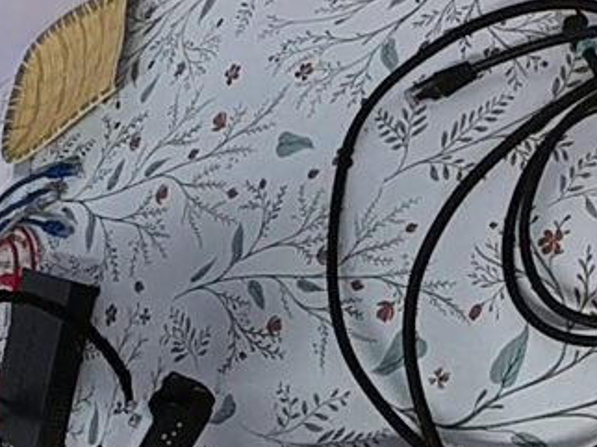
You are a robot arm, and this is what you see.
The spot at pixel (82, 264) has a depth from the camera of 537 mm.
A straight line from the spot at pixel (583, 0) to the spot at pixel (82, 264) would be 444 mm long.
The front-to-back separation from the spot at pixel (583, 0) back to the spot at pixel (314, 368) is 68 mm.
